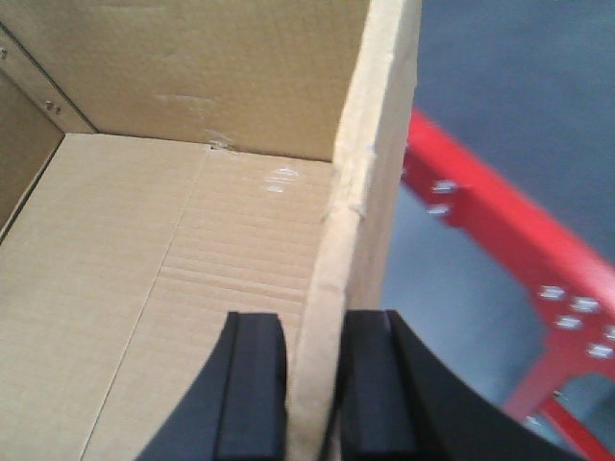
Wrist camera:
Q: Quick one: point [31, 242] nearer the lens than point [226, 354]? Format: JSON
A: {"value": false}
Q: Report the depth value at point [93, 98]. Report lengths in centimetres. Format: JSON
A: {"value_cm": 35.5}
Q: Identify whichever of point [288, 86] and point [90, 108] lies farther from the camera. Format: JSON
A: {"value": "point [90, 108]"}
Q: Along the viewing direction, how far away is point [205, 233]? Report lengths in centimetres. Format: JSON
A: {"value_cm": 32.9}
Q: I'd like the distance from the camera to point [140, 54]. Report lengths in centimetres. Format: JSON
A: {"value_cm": 29.5}
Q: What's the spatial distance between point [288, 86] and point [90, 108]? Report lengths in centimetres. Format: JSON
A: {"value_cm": 17.6}
